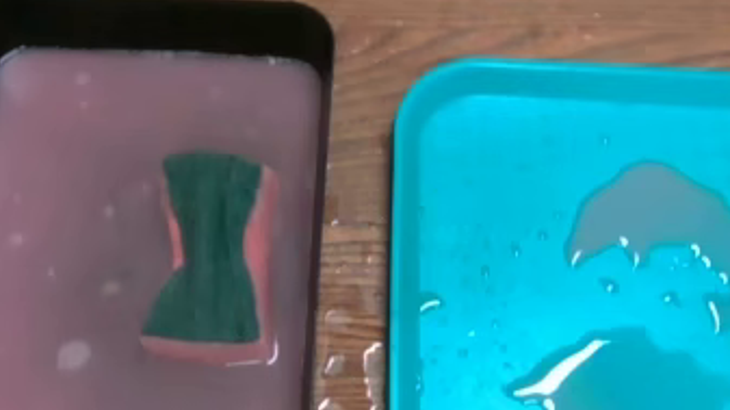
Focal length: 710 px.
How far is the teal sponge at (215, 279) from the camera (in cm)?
31.3
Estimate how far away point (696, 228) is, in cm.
36.5
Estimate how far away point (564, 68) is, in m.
0.38
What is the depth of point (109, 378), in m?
0.31
